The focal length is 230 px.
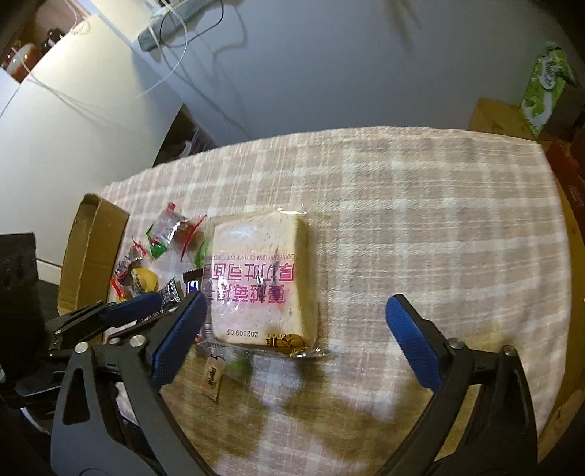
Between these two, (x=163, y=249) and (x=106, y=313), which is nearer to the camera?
(x=106, y=313)

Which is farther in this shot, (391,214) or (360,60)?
(360,60)

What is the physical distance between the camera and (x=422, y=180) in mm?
161

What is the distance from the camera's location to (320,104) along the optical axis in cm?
61.9

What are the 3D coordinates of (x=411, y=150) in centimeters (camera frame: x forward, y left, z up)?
(17.1, -10.4, 7.3)

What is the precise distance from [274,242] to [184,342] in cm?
9.4

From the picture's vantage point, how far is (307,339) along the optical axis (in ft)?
0.447

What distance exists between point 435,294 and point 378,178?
4.06 inches

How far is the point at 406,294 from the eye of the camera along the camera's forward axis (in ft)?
0.466

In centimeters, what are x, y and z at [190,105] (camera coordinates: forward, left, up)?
(57.8, 32.6, 40.2)

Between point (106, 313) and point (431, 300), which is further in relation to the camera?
point (431, 300)

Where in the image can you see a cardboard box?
(91,253)

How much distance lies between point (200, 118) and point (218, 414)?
2.543ft

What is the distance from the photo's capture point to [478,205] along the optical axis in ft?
0.448

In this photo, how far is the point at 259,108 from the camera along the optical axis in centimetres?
67.3

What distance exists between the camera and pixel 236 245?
0.555ft

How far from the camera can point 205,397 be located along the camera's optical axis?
6.40 inches

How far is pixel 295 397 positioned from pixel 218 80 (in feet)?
2.517
